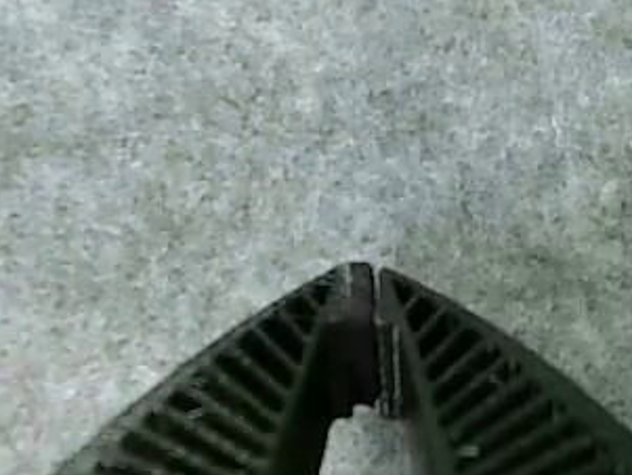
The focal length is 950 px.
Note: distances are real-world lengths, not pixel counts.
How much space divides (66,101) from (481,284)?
0.214ft

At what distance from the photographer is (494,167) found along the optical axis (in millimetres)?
128

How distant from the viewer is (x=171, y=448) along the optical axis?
0.309ft

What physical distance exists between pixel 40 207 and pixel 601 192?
3.13 inches

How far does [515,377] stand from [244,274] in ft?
0.156

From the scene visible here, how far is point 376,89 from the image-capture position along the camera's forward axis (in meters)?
0.131

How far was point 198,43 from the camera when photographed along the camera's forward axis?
13.7 cm

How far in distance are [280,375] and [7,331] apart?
53 mm

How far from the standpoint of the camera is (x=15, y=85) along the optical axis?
143 mm

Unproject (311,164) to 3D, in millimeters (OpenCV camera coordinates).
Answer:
(-1, -10, 134)

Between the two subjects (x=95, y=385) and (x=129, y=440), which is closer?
(x=129, y=440)

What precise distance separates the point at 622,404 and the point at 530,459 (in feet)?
0.129

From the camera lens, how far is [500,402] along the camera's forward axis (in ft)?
0.316

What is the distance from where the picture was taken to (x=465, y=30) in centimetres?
12.8

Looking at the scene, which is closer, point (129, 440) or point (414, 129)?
point (129, 440)

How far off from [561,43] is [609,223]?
0.082ft

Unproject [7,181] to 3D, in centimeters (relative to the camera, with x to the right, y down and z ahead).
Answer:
(-4.4, -0.8, 14.4)

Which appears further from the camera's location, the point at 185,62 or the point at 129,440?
the point at 185,62

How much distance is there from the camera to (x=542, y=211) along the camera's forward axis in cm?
12.6

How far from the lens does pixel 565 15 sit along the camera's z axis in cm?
12.4

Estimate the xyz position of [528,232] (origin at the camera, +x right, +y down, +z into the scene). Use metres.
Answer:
(0.028, -0.001, 0.127)
